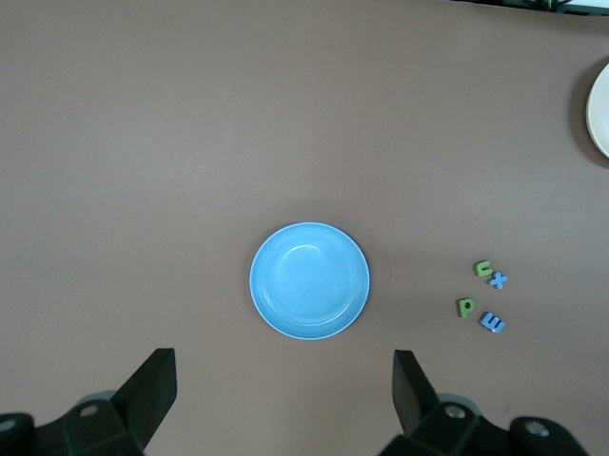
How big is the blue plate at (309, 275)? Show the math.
Actual span ≈ 19.7 cm
Opposite edges: (250, 281), (368, 281)
Span in pixels = 368 − 250 = 118 px
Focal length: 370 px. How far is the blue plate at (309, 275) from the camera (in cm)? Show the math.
Depth = focal length × actual span / span in pixels = 370 × 19.7 / 118 = 61.8 cm
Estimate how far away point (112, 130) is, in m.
0.625
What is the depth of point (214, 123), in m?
0.623
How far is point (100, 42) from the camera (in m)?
0.615
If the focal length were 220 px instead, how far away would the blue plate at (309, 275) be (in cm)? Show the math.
Depth = focal length × actual span / span in pixels = 220 × 19.7 / 118 = 36.7 cm
